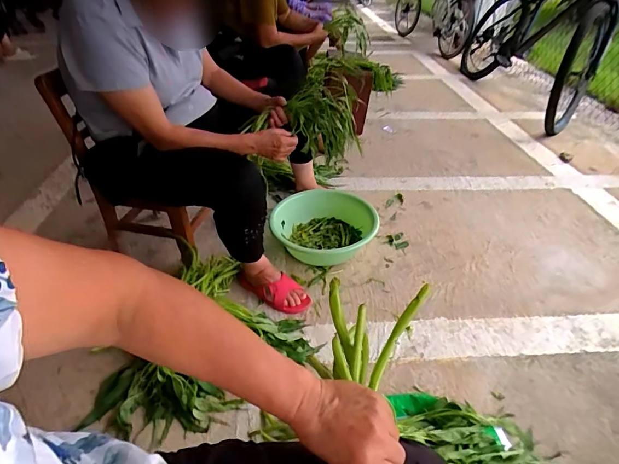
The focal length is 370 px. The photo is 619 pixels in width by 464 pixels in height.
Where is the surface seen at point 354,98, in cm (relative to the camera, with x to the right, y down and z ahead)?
(12.0, -35.8, 100.4)

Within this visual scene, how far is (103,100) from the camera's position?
35.26 inches

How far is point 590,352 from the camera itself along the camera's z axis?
986 millimetres

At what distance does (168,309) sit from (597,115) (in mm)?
2813

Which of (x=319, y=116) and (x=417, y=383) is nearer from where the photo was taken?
(x=417, y=383)

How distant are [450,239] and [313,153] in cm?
59.4

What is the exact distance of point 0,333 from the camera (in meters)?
0.199

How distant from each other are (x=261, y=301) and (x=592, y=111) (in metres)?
2.426

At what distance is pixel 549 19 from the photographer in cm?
227.2

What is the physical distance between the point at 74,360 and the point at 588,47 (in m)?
2.647

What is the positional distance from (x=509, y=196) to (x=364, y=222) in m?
0.709

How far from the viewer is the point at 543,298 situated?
113.5cm

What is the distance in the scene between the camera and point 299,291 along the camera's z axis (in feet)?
3.600

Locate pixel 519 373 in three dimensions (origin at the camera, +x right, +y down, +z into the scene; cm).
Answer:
(52.5, 35.6, 93.7)

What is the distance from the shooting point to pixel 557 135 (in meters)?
2.087

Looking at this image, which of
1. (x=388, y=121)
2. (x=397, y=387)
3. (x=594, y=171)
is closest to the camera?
(x=397, y=387)

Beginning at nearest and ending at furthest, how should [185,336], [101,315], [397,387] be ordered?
[101,315], [185,336], [397,387]

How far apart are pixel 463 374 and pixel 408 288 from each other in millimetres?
294

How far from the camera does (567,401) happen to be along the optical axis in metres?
0.881

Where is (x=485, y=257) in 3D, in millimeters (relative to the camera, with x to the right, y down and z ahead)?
(594, 87, 1261)

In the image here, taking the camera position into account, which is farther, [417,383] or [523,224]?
[523,224]

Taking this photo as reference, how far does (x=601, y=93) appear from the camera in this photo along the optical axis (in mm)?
2215

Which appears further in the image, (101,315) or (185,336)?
(185,336)
